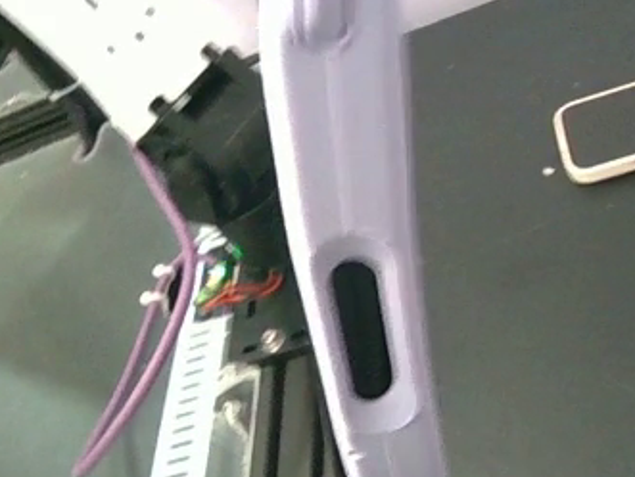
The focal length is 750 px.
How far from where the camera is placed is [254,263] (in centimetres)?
52.6

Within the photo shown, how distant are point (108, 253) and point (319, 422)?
1.000 feet

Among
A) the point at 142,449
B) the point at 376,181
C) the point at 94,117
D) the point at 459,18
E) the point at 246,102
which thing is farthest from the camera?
the point at 94,117

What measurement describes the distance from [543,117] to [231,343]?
0.898ft

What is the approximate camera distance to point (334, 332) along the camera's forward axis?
77mm

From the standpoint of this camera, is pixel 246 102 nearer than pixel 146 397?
Yes

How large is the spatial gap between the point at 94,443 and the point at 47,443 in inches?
2.08

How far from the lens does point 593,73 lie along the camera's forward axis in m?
0.543

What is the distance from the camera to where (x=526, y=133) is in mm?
532

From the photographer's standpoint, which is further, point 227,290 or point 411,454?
point 227,290

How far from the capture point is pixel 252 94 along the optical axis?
458mm

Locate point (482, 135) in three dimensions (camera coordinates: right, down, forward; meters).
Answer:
(0.123, -0.077, 0.553)

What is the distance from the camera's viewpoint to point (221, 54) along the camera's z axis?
0.461m

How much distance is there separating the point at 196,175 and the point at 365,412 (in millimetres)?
380

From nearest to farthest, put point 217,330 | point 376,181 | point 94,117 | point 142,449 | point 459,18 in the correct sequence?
1. point 376,181
2. point 142,449
3. point 217,330
4. point 459,18
5. point 94,117

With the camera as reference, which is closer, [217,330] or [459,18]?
[217,330]

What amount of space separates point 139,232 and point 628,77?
419 millimetres

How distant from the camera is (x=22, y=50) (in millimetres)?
792

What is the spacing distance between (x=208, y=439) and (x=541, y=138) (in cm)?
30.3

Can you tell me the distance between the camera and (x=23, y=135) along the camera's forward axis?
929mm

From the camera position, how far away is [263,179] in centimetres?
47.0

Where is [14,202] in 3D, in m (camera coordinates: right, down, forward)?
(-0.311, -0.037, 0.823)

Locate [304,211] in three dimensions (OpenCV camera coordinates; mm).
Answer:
(-1, -2, 69)
